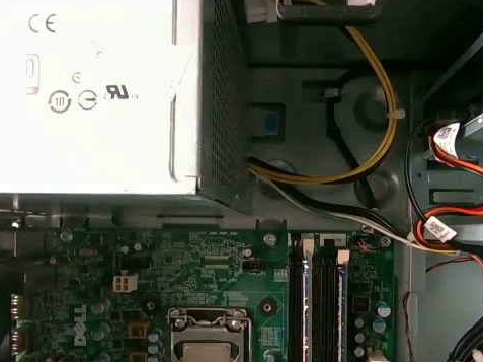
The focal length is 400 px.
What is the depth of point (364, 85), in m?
0.264
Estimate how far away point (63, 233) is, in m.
0.257
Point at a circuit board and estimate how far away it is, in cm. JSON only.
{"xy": [104, 329], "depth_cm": 25.5}
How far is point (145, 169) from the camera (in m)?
0.115
